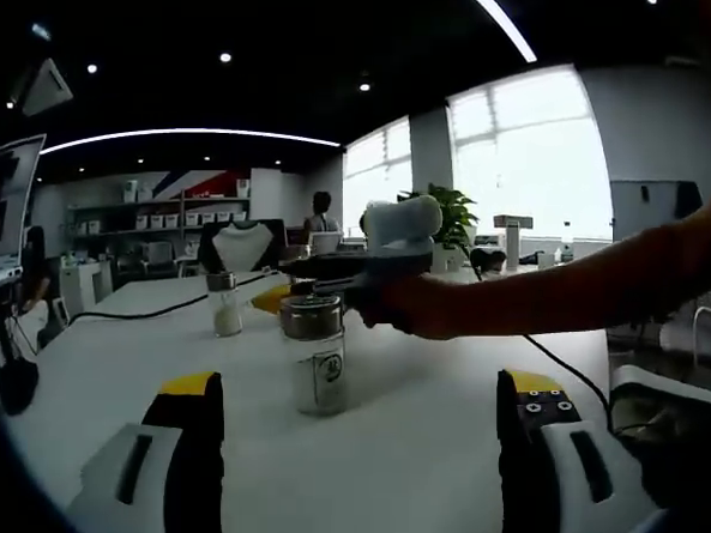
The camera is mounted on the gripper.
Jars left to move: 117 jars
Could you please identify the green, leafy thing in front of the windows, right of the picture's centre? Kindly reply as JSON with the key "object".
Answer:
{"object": "plant"}
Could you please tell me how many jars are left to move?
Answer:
There are 117 jars left to move.
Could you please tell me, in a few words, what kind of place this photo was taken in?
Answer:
An indoor office or workspace
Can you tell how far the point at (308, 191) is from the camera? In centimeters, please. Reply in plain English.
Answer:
544 centimetres.
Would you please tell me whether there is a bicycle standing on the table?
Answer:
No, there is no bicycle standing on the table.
